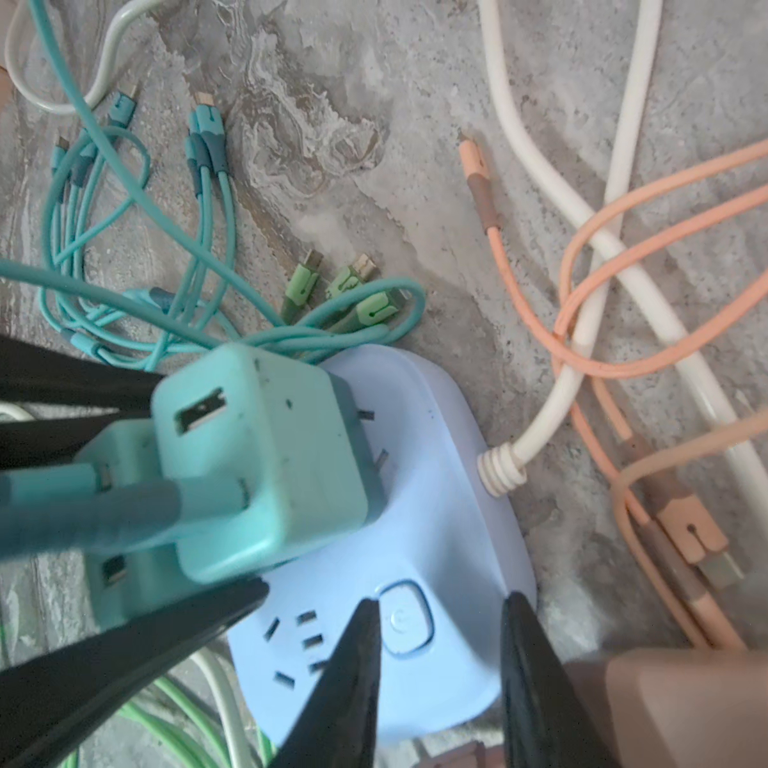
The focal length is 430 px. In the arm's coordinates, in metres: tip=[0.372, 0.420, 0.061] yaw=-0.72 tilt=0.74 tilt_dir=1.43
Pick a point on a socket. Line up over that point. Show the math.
Socket: at (444, 466)
Going straight down, the gripper lands at: (449, 600)
Gap right in the image ≈ 0.000 m
Gap up in the image ≈ 0.030 m
Image right, in the arm's axes = (cos(yaw), sin(yaw)) = (cos(-0.72), sin(-0.72)) = (0.752, -0.659)
Image up, in the arm's axes = (-sin(yaw), cos(yaw)) = (0.659, 0.752)
Move = gap right × image right + gap up × image up = 0.000 × (0.752, -0.659) + 0.030 × (0.659, 0.752) = (0.020, 0.023) m
Goal = tip + move = (0.372, 0.420) + (0.020, 0.023) = (0.392, 0.443) m
Length of the move = √(0.020² + 0.023²) = 0.030 m
Lined up before moving (within 0.02 m)? 0.030 ≥ 0.02, so no
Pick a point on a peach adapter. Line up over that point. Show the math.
Peach adapter: at (690, 704)
Going straight down, the gripper lands at: (449, 600)
Gap right in the image ≈ 0.051 m
Gap up in the image ≈ -0.010 m
Image right, in the arm's axes = (cos(yaw), sin(yaw)) = (cos(-0.72), sin(-0.72)) = (0.752, -0.659)
Image up, in the arm's axes = (-sin(yaw), cos(yaw)) = (0.659, 0.752)
Move = gap right × image right + gap up × image up = 0.051 × (0.752, -0.659) + (-0.010) × (0.659, 0.752) = (0.032, -0.041) m
Goal = tip + move = (0.372, 0.420) + (0.032, -0.041) = (0.404, 0.379) m
Length of the move = √(0.032² + (-0.041)²) = 0.052 m
Lined up before moving (within 0.02 m)? 0.052 ≥ 0.02, so no
